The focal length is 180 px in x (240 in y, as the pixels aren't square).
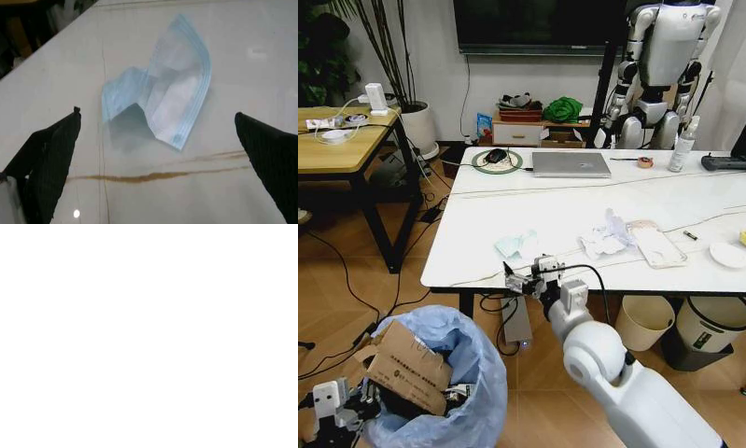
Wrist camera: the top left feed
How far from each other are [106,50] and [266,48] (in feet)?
0.777

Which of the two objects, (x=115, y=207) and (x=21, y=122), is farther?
(x=21, y=122)

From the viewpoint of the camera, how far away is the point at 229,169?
0.146m

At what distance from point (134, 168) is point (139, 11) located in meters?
0.327

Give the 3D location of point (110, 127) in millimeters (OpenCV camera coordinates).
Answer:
(-39, 12, 187)

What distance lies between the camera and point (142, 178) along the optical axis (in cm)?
14.7

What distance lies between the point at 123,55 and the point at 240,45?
17.2cm

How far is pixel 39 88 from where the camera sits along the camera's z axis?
250mm

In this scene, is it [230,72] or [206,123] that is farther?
[230,72]

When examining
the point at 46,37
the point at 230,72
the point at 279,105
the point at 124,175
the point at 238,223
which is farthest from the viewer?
the point at 46,37

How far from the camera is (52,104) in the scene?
22.3cm

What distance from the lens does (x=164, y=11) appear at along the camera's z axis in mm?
390

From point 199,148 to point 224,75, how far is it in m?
0.099

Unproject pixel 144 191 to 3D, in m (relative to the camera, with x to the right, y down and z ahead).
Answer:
(-0.003, 0.046, 0.140)

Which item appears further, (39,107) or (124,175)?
(39,107)

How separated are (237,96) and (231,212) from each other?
105mm

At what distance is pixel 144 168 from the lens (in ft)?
0.502

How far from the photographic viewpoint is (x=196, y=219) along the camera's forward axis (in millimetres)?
125

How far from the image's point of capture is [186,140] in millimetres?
168

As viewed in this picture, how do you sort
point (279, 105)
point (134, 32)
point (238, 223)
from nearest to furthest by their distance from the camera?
point (238, 223) → point (279, 105) → point (134, 32)

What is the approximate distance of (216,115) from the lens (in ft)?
0.606

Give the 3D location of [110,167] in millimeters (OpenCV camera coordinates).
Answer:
(-33, 36, 156)

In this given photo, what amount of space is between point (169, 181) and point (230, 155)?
0.179ft
